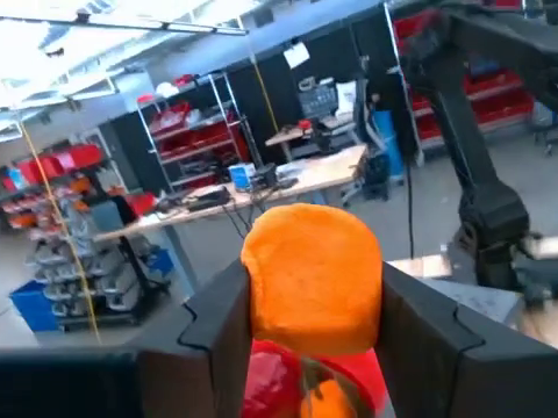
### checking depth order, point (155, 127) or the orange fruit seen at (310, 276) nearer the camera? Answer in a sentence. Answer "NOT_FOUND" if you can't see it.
Between point (155, 127) and the orange fruit seen at (310, 276), the lens is nearest to the orange fruit seen at (310, 276).

